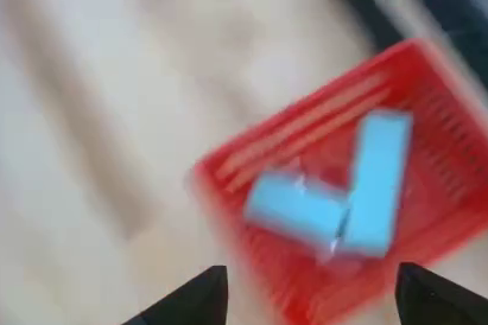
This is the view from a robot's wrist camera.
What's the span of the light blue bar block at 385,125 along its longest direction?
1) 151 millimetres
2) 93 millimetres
2
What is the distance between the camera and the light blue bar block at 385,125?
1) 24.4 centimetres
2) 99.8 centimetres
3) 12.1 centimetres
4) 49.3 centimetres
1
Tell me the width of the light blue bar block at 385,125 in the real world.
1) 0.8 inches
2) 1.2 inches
2
